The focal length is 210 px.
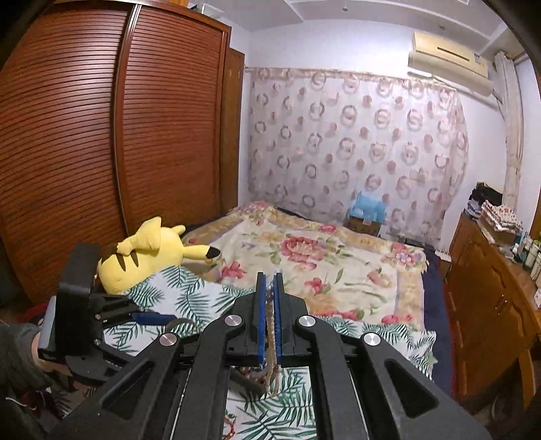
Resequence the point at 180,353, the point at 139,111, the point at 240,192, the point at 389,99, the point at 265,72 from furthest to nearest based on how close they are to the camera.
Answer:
the point at 240,192, the point at 265,72, the point at 389,99, the point at 139,111, the point at 180,353

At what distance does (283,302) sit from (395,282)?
1.056m

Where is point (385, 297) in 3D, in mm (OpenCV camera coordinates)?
(528, 314, 810)

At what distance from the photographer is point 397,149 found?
1.545 metres

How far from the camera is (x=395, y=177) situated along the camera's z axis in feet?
5.403

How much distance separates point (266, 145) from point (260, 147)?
0.278 feet

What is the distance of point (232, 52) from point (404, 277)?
97.46 inches

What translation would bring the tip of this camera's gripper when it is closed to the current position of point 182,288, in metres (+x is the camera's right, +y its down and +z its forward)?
(-0.209, 0.107, 0.323)

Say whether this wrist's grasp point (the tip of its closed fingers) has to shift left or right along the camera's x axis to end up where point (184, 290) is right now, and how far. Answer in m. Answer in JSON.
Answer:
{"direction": "left", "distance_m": 0.202}

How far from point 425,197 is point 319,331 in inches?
80.61

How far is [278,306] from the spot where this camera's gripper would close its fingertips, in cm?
3.5

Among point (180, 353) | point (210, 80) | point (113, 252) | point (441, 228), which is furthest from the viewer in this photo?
point (441, 228)

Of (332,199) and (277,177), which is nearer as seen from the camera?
(332,199)

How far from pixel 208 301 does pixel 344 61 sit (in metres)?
2.210

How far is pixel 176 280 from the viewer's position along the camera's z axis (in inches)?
18.71

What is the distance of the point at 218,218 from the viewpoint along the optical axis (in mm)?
1400

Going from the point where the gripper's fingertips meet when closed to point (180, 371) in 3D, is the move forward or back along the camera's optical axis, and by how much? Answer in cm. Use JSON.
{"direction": "back", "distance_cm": 7.0}

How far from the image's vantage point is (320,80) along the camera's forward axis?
162.3 centimetres

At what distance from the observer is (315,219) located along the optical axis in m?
2.186

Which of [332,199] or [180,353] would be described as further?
[332,199]

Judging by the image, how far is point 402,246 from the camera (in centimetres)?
119.3

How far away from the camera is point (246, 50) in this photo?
1791 mm

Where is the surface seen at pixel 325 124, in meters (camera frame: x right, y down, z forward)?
(0.539, -0.997, 1.783)

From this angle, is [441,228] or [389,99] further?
[441,228]

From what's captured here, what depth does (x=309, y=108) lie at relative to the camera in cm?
178.9

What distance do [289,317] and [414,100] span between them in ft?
6.934

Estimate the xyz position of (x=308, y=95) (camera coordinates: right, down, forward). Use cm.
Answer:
(38.6, -131.4, 173.4)
